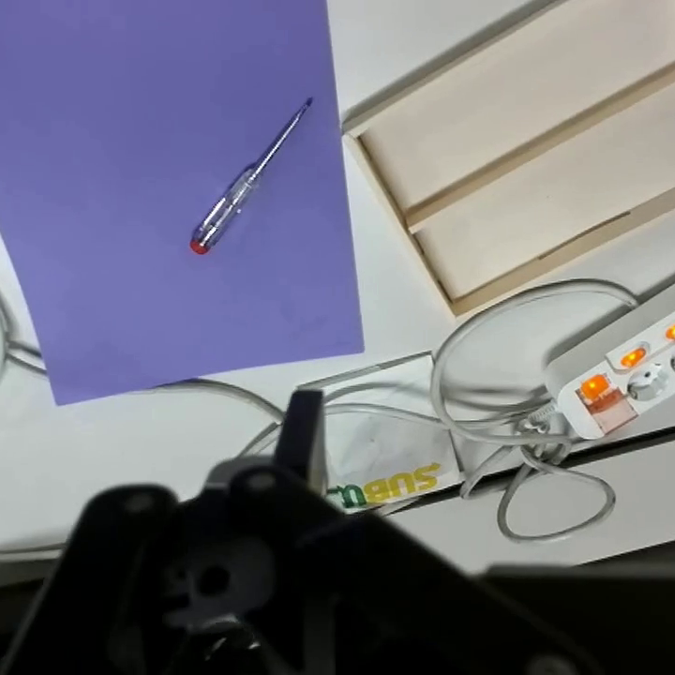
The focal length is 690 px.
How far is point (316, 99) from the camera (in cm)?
48.5
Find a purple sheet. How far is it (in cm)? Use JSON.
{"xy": [132, 179], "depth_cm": 50.0}
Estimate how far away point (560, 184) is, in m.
0.536
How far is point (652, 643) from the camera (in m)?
0.084
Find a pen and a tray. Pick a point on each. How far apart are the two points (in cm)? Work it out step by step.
Pen: pixel (238, 192), depth ≈ 51.2 cm
Tray: pixel (564, 143), depth ≈ 50.6 cm
Gap across the image ≈ 24.4 cm
Depth gap = 51.2 - 50.6 = 0.6 cm
Total distance = √(gap across the image² + depth gap²) = √(24.4² + 0.6²) = 24.4 cm
